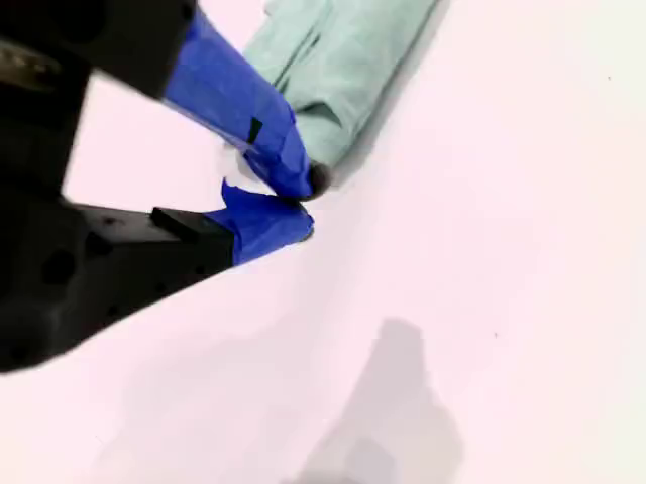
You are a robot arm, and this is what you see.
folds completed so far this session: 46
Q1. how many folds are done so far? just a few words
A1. 46 folds

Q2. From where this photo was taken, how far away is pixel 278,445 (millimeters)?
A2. Approximately 163 millimeters

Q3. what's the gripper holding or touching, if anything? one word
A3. Cloth

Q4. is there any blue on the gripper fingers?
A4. Yes, the gripper fingers have blue on them.

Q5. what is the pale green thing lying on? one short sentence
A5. It is lying on a plain, very pale surface.

